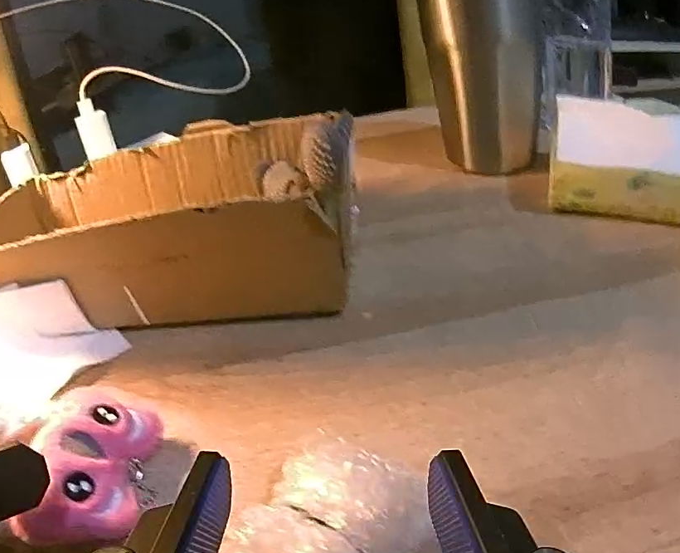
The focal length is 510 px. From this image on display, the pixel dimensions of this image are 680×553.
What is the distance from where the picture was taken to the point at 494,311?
237 millimetres

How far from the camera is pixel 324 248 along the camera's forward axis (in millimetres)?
227

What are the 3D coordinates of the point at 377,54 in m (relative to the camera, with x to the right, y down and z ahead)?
(0.077, -0.448, 0.961)

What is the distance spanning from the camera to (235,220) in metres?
0.22

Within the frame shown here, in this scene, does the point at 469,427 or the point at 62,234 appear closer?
the point at 469,427

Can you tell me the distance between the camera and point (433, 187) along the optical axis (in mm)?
360

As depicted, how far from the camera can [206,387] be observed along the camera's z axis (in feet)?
0.74

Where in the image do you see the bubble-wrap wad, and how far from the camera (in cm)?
(337, 541), 11.9 cm

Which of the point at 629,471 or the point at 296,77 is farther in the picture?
the point at 296,77

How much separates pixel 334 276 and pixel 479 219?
12.3 cm

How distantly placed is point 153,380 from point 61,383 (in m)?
0.06

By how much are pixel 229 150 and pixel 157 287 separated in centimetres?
12.4

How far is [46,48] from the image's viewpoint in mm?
644

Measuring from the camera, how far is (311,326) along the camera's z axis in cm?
25.1

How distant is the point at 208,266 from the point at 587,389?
0.580ft

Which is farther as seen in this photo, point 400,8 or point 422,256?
point 400,8

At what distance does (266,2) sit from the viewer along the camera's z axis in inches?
32.68

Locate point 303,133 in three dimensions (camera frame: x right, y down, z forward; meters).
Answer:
(-0.023, -0.092, 0.319)
